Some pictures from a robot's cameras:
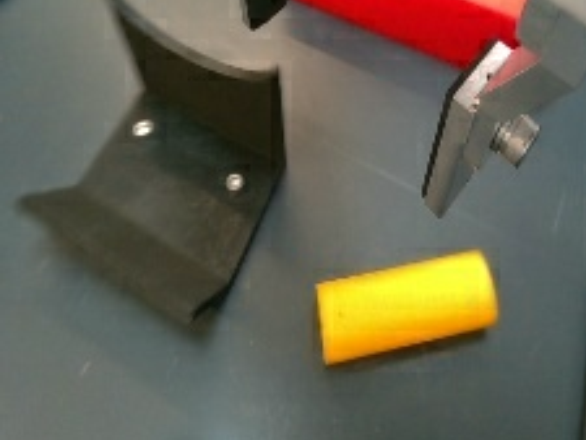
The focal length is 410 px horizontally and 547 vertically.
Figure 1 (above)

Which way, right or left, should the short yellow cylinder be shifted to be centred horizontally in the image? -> Left.
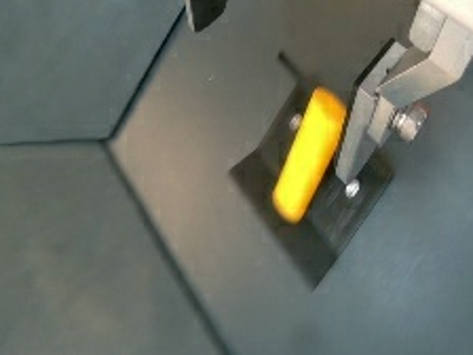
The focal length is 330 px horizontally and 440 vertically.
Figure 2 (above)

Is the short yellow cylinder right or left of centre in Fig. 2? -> Right.
